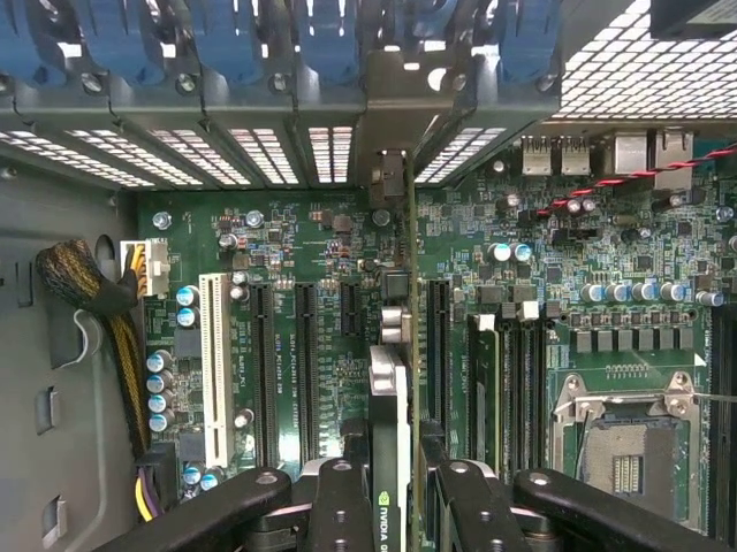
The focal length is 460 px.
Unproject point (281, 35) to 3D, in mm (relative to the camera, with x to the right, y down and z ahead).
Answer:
(-18, -53, 97)

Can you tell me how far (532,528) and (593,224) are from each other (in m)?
0.167

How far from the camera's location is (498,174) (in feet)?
0.686

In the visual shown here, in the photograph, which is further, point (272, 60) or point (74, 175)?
point (74, 175)

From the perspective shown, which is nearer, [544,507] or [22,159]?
[544,507]

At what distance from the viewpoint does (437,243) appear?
0.707 ft

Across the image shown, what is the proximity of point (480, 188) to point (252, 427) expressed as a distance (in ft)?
0.512

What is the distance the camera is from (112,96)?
0.325 ft

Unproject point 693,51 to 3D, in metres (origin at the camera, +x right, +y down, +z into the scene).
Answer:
(0.088, -0.063, 0.121)

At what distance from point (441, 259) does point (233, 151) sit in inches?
4.44

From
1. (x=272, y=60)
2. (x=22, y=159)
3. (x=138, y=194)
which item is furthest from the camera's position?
(x=138, y=194)

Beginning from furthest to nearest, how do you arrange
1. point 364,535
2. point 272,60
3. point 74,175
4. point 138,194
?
point 138,194 → point 74,175 → point 272,60 → point 364,535

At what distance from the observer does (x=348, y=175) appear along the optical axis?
0.184 metres

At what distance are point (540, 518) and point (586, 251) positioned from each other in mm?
159

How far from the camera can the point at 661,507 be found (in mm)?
226

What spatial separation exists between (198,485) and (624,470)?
0.679ft

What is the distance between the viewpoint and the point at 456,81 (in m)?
0.104

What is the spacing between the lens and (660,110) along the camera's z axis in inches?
6.73

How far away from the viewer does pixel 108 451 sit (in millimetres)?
188

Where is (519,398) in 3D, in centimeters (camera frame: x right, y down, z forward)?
(7.3, 5.6, 21.8)

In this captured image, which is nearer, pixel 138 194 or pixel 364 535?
pixel 364 535

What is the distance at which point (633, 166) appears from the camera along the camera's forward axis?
19.1cm

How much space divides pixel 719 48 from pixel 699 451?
0.198 m
